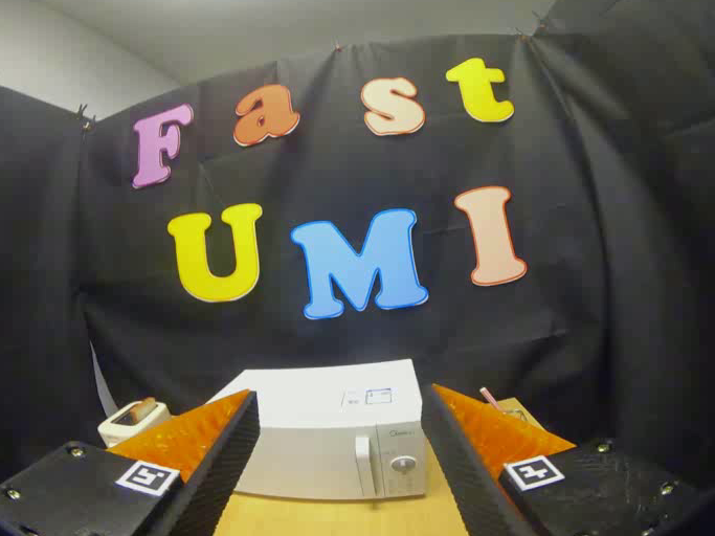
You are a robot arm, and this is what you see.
Prompt: Report the depth value at the spot at column 526, row 387.
Response: 84.5cm

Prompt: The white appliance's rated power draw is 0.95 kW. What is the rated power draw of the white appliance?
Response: The white appliance's rated power draw is 0.95 kW.

Prompt: In the actual world, the spot at column 138, row 274 is how far from the white microwave @ column 332, row 439?
Response: 86.4cm

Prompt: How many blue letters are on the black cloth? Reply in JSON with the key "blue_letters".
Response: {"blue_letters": 1}

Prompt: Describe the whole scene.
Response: A gripper with two orange fingers reaches toward a white appliance with a handle and a knob. Behind it hangs a black cloth decorated with big colorful letters that spell "Fast UMI".

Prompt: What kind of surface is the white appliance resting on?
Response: It is resting on a light wooden-looking tabletop.

Prompt: How far is the spot at column 610, row 385 from me, looking through this camera?
Response: 71.9cm

Prompt: What's the extra depth of the spot at column 104, row 192 beyond the spot @ column 134, row 420?
Response: 36.1cm

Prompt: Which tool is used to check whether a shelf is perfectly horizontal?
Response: A spirit level

